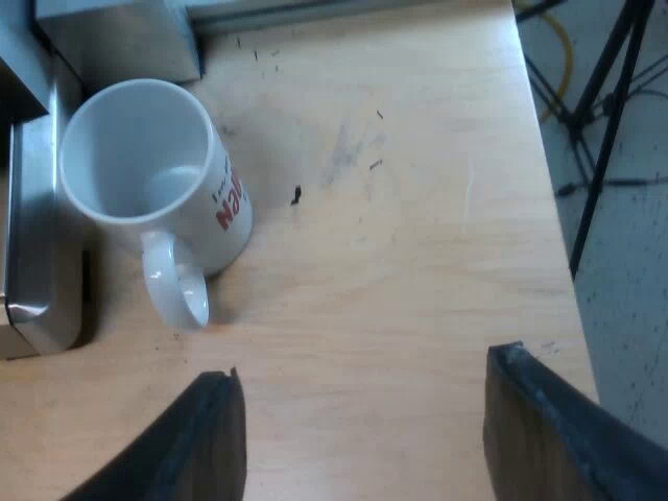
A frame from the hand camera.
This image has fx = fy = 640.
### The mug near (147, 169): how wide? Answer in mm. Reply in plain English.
The breadth of the mug near (147, 169) is about 74 millimeters.

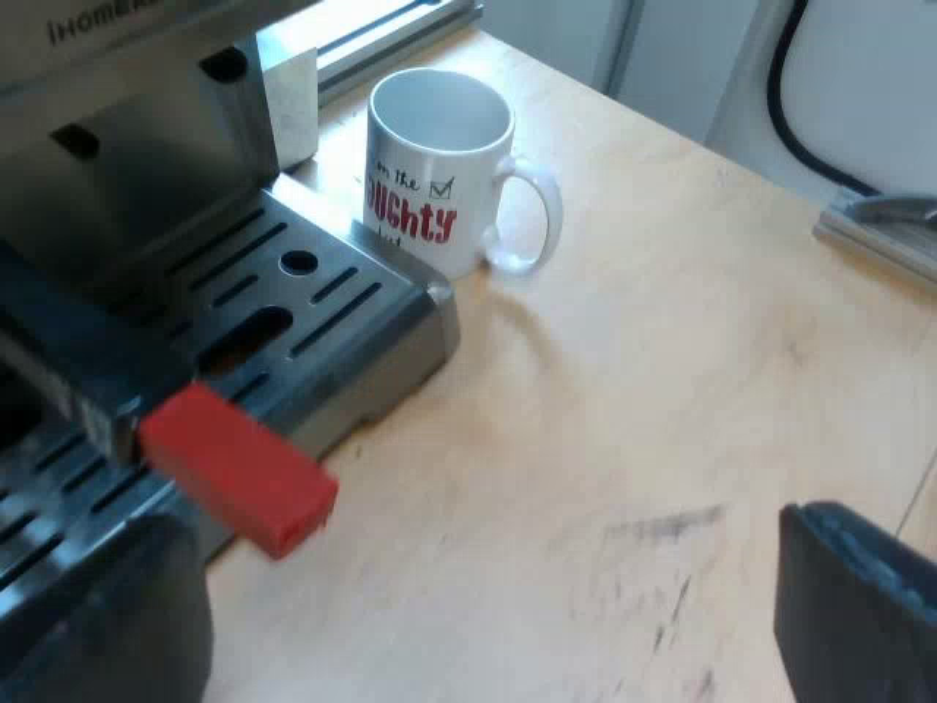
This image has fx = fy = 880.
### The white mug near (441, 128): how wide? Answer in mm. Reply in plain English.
The breadth of the white mug near (441, 128) is about 102 millimeters.

